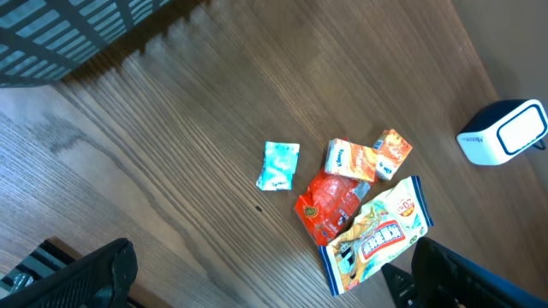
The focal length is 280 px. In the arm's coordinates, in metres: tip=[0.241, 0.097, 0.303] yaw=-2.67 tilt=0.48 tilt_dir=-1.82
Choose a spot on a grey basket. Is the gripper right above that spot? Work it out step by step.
Grey basket: at (56, 31)
Spot straight below the gripper: (201, 156)
Gap right in the image ≈ -0.115 m
Gap up in the image ≈ 0.111 m
Image right, in the arm's axes = (cos(yaw), sin(yaw)) = (cos(-2.67), sin(-2.67)) = (-0.891, -0.454)
Image up, in the arm's axes = (-sin(yaw), cos(yaw)) = (0.454, -0.891)
Move = gap right · image right + gap up · image up = -0.115 · (-0.891, -0.454) + 0.111 · (0.454, -0.891) = (0.153, -0.047) m
Goal = tip + move = (0.241, 0.097) + (0.153, -0.047) = (0.394, 0.050) m
Distance to move = √(0.153² + (-0.047)²) = 0.160 m
Lined up (within 0.02 m)? 0.160 ≥ 0.02, so no
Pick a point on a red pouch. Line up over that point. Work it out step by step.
Red pouch: at (326, 205)
Spot straight below the gripper: (201, 156)
Gap right in the image ≈ 0.185 m
Gap up in the image ≈ -0.078 m
Image right, in the arm's axes = (cos(yaw), sin(yaw)) = (cos(-2.67), sin(-2.67)) = (-0.891, -0.454)
Image up, in the arm's axes = (-sin(yaw), cos(yaw)) = (0.454, -0.891)
Move = gap right · image right + gap up · image up = 0.185 · (-0.891, -0.454) + (-0.078) · (0.454, -0.891) = (-0.200, -0.014) m
Goal = tip + move = (0.241, 0.097) + (-0.200, -0.014) = (0.041, 0.083) m
Distance to move = √((-0.200)² + (-0.014)²) = 0.200 m
Lined up to begin with (within 0.02 m)? 0.200 ≥ 0.02, so no
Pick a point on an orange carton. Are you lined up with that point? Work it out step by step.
Orange carton: at (392, 146)
Spot straight below the gripper: (201, 156)
Gap right in the image ≈ 0.311 m
Gap up in the image ≈ 0.011 m
Image right, in the arm's axes = (cos(yaw), sin(yaw)) = (cos(-2.67), sin(-2.67)) = (-0.891, -0.454)
Image up, in the arm's axes = (-sin(yaw), cos(yaw)) = (0.454, -0.891)
Move = gap right · image right + gap up · image up = 0.311 · (-0.891, -0.454) + 0.011 · (0.454, -0.891) = (-0.272, -0.151) m
Goal = tip + move = (0.241, 0.097) + (-0.272, -0.151) = (-0.031, -0.054) m
Distance to move = √((-0.272)² + (-0.151)²) = 0.311 m
Lined up (within 0.02 m)? 0.311 ≥ 0.02, so no
